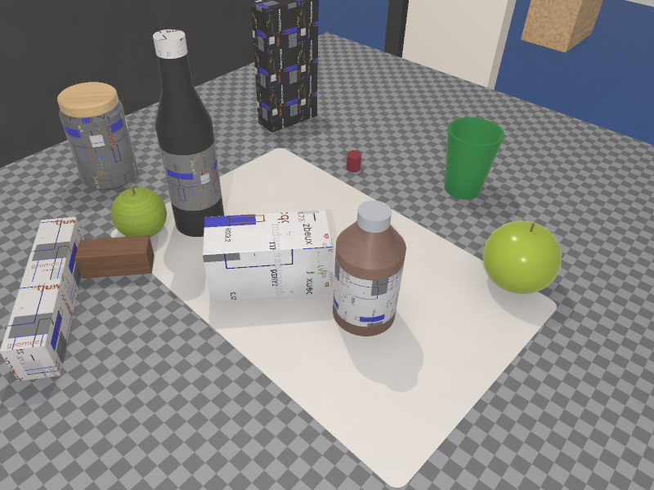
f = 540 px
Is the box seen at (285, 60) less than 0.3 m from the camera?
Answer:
No
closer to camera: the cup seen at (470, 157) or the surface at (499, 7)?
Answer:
It looks like the cup seen at (470, 157) is nearer.
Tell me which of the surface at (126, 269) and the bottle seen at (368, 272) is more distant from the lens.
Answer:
The surface at (126, 269) lies farther out.
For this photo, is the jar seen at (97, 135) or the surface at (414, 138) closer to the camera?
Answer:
The jar seen at (97, 135) is closer to the camera.
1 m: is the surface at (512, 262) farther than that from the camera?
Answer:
No
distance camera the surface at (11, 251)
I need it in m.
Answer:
0.627 m.
